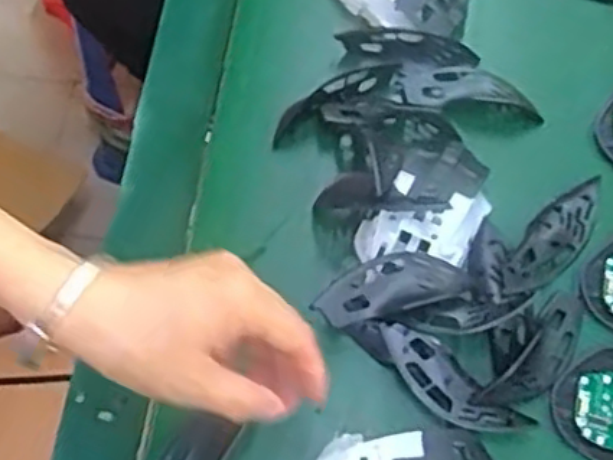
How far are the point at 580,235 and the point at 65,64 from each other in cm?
120.4

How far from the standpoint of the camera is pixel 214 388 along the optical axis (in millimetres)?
372

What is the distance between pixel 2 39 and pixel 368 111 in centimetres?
119.0

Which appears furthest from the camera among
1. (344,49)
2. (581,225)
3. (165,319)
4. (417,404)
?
(344,49)

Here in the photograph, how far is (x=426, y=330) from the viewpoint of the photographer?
49.6 cm

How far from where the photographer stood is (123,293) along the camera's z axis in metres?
0.365

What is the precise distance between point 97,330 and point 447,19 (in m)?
0.365

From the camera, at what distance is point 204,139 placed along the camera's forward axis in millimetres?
587

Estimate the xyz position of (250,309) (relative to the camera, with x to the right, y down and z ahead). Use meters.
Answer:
(-0.025, 0.035, 0.374)

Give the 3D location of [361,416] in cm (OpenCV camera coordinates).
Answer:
(3.2, 10.9, 49.4)

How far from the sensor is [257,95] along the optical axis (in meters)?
0.602

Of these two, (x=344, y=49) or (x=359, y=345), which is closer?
(x=359, y=345)

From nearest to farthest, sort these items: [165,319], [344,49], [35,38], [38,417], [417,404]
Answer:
[165,319] → [417,404] → [344,49] → [38,417] → [35,38]

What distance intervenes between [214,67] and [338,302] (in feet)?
0.698

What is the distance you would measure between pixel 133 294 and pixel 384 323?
0.604ft

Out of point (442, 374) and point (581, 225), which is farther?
point (581, 225)

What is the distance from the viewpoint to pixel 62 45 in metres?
1.544

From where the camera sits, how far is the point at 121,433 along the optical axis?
50.2cm

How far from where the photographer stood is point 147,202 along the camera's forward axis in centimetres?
56.9

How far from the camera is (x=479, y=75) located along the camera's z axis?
23.17 inches

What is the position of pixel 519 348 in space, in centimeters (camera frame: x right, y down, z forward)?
(13.0, 7.2, 50.9)

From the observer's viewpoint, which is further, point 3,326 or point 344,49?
point 3,326

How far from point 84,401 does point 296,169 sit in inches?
8.01
